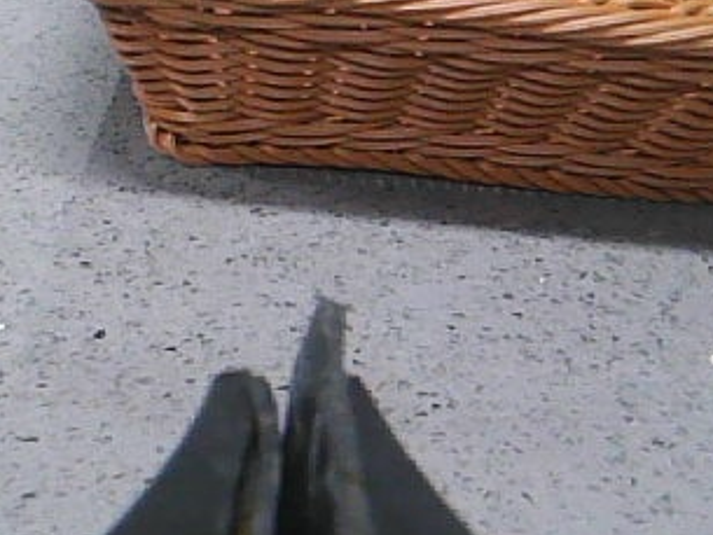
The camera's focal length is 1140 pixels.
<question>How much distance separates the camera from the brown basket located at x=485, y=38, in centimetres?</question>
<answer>26.3 cm</answer>
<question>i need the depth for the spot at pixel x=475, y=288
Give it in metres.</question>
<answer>0.275 m</answer>
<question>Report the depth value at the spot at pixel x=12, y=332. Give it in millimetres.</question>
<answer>237 mm</answer>
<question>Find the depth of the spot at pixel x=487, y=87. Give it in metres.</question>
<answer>0.280 m</answer>
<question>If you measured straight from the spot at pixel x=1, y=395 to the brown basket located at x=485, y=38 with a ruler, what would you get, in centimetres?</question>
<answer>13.2 cm</answer>
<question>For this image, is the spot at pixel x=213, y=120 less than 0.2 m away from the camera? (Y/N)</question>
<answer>N</answer>
